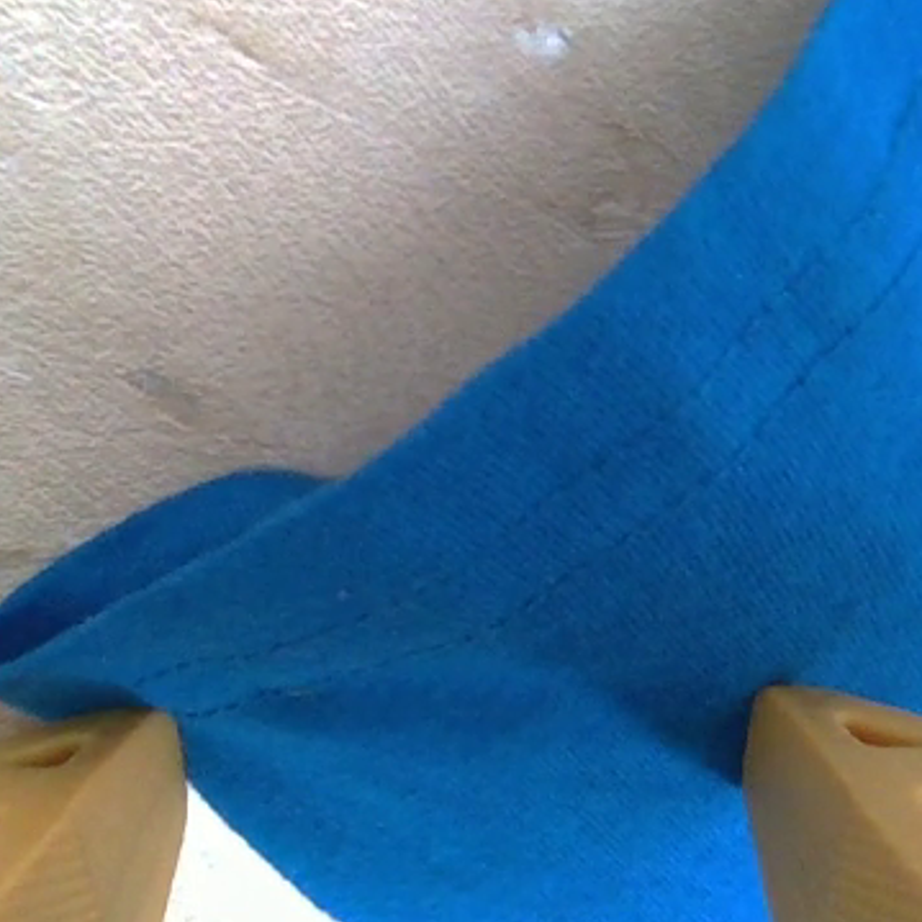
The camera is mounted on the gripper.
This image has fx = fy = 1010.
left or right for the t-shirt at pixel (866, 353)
Pretty sure it's right.
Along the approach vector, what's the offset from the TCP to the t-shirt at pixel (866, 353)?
About 1.5 centimetres along the axis.
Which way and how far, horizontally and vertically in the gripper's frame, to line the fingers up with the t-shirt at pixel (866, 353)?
Shift 3.8 centimetres to the right and 3.3 centimetres up.
